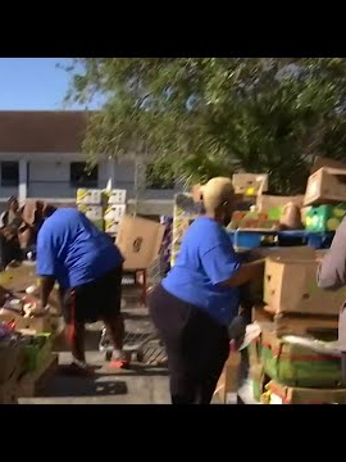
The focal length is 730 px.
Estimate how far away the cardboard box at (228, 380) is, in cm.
492.4
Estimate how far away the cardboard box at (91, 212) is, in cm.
1076.6
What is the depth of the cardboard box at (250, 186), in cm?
782.8
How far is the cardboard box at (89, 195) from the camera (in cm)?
1077.3
